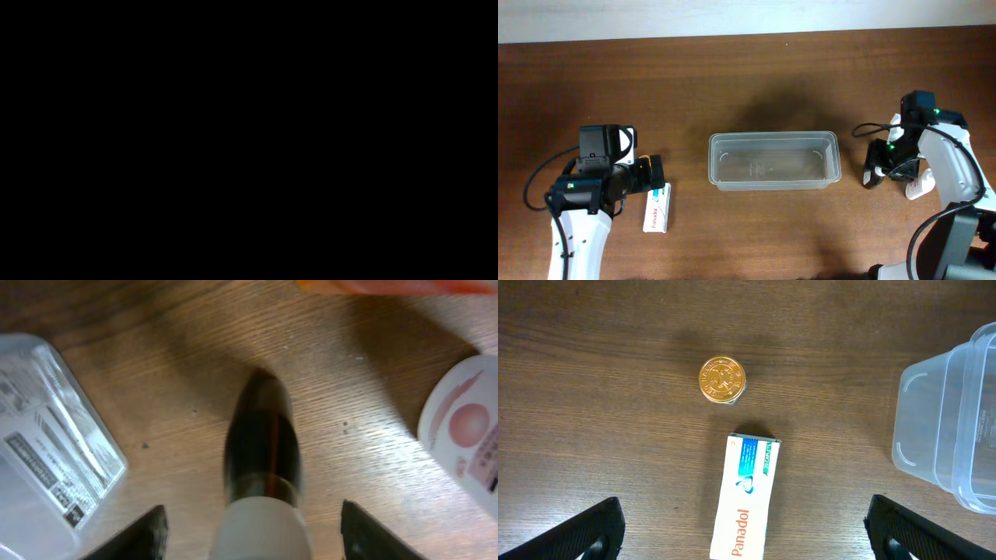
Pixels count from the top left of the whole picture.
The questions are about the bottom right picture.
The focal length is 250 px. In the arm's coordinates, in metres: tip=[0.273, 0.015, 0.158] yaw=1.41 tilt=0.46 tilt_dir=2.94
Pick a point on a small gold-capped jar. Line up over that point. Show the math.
Small gold-capped jar: at (722, 379)
Where the gripper would land: (744, 459)
Error right in the image ≈ -0.019 m
Error up in the image ≈ 0.069 m
Image right, in the arm's axes = (cos(yaw), sin(yaw)) = (cos(1.41), sin(1.41)) = (0.160, 0.987)
Image up, in the arm's axes = (-sin(yaw), cos(yaw)) = (-0.987, 0.160)
Move = error right · image right + error up · image up = -0.019 · (0.160, 0.987) + 0.069 · (-0.987, 0.160) = (-0.071, -0.008) m
New position = tip + move = (0.273, 0.015) + (-0.071, -0.008) = (0.202, 0.007) m
Length of the move = √((-0.071)² + (-0.008)²) = 0.071 m
Lined up before the move (within 0.02 m)? 0.071 ≥ 0.02, so no
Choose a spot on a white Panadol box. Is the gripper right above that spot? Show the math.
White Panadol box: at (747, 501)
Where the gripper would land: (744, 459)
Error right in the image ≈ 0.002 m
Error up in the image ≈ -0.040 m
Image right, in the arm's axes = (cos(yaw), sin(yaw)) = (cos(1.41), sin(1.41)) = (0.160, 0.987)
Image up, in the arm's axes = (-sin(yaw), cos(yaw)) = (-0.987, 0.160)
Move = error right · image right + error up · image up = 0.002 · (0.160, 0.987) + (-0.040) · (-0.987, 0.160) = (0.040, -0.004) m
New position = tip + move = (0.273, 0.015) + (0.040, -0.004) = (0.313, 0.011) m
Length of the move = √(0.040² + (-0.004)²) = 0.040 m
Lined up (within 0.02 m)? 0.040 ≥ 0.02, so no
